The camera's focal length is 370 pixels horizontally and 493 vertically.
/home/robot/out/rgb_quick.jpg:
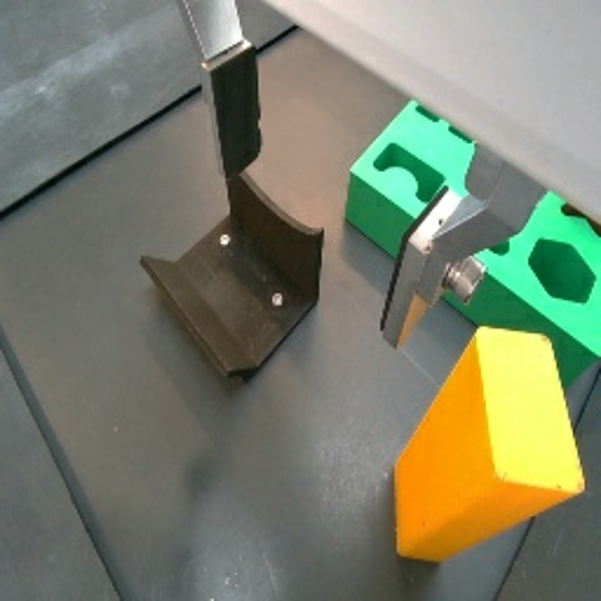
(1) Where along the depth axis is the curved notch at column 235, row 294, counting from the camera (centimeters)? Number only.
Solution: 33.9
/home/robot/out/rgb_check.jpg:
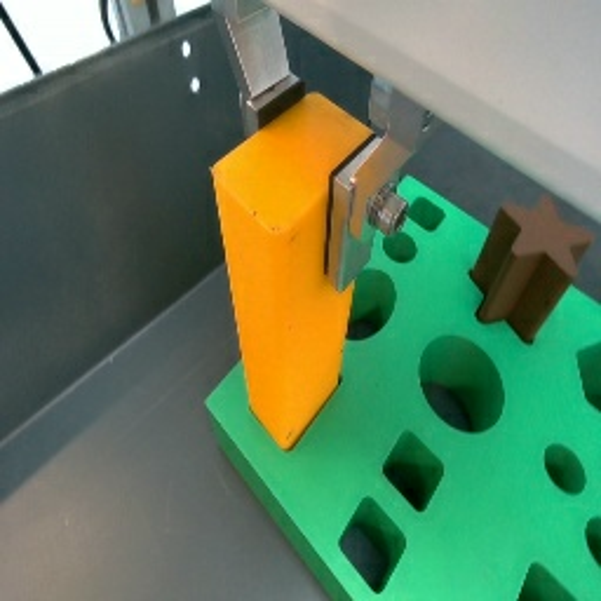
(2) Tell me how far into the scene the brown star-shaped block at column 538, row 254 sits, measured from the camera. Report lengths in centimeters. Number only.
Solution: 21.6
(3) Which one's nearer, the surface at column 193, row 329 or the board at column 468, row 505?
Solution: board at column 468, row 505
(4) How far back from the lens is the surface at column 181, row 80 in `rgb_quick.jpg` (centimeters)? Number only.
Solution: 47.3
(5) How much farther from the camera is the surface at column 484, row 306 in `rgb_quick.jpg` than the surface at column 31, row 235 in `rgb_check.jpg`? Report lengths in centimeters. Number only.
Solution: 8.7
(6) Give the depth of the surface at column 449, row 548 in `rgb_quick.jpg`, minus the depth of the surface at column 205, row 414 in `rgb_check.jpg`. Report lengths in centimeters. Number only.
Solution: -5.7
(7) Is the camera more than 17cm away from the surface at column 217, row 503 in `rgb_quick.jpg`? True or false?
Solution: True.
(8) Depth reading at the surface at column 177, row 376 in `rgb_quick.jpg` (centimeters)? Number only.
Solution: 31.2
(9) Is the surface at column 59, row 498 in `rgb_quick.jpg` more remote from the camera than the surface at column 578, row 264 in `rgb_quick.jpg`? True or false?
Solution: False.
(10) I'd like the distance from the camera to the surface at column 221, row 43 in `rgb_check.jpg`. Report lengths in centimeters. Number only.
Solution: 27.4
